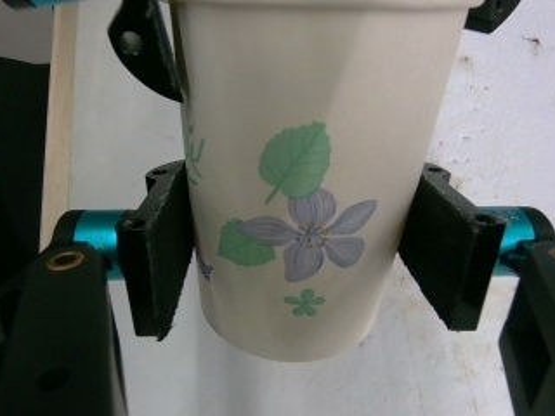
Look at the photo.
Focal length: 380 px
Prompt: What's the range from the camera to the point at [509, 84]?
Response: 21.6 centimetres

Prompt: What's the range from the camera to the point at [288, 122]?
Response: 6.5 centimetres

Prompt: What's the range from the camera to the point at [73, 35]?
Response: 18.5 centimetres

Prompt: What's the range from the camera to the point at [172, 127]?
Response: 17.8 centimetres

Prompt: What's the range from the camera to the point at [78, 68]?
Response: 18.0 centimetres

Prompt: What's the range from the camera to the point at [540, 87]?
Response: 21.8 centimetres

